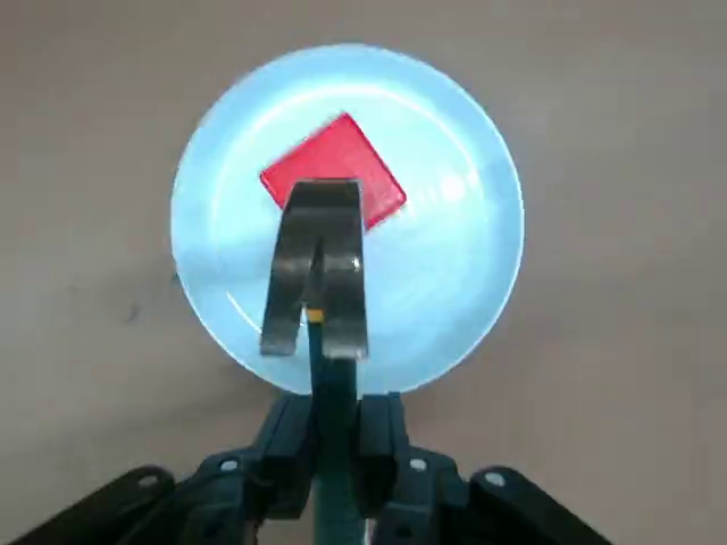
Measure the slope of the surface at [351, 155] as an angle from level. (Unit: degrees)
about 9°
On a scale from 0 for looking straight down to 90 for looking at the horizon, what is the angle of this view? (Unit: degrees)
about 5°
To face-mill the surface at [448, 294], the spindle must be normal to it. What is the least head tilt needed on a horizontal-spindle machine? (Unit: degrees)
about 80°
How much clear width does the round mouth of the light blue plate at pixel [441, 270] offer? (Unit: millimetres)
about 175 millimeters
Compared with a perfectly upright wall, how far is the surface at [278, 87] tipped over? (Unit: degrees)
about 54°
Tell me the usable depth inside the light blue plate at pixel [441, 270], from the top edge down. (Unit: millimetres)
about 18 millimeters
